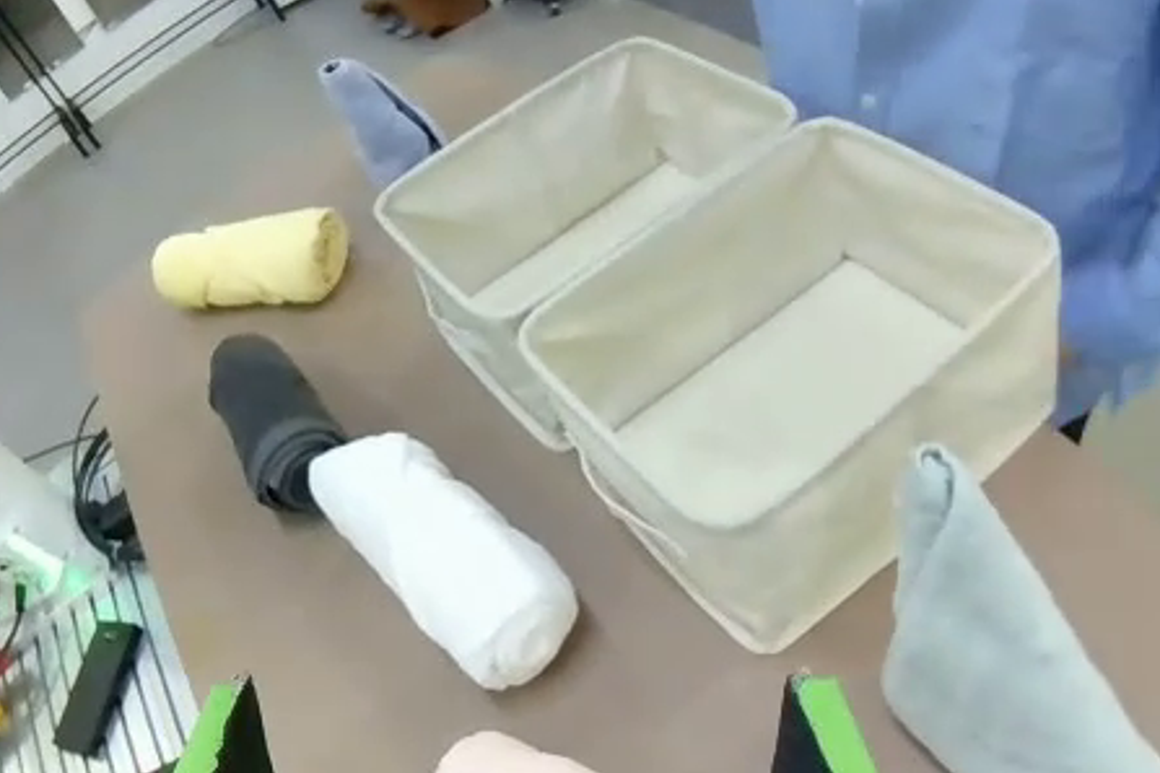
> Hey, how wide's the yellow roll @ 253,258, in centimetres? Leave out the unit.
8.7
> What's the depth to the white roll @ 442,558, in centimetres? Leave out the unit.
57.8
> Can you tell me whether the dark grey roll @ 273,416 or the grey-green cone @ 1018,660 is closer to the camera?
grey-green cone
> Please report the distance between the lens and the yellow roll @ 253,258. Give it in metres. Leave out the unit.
0.899
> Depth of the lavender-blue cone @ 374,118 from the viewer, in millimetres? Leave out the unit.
868
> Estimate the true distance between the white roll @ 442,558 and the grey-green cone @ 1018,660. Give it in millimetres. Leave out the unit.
339
